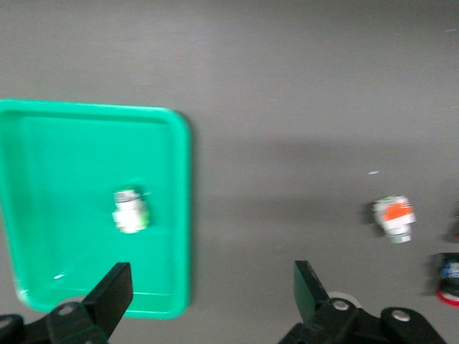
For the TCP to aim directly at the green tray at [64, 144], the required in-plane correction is 22.5 cm left and 8.5 cm up.
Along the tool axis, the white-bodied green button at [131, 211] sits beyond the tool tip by 21.8 cm.
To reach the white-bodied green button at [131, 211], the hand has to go left.
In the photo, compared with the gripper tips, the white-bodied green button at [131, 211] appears higher.
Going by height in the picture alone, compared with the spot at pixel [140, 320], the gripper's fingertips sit higher.
